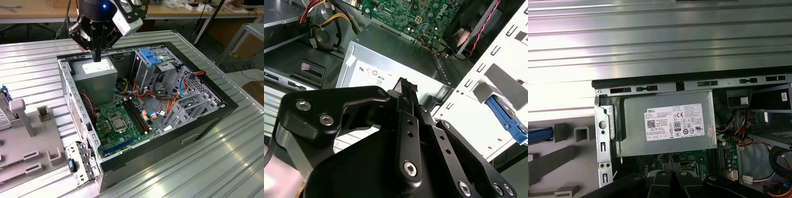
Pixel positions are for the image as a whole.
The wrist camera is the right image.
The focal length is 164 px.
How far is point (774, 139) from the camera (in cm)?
26.5
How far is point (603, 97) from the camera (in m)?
0.206
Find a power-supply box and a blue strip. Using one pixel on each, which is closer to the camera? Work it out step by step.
Power-supply box: pixel (668, 124), depth: about 21.6 cm
Blue strip: pixel (540, 135), depth: about 29.2 cm
Compare the depths: 21.6 < 29.2
Answer: power-supply box
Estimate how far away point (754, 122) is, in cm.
36.4
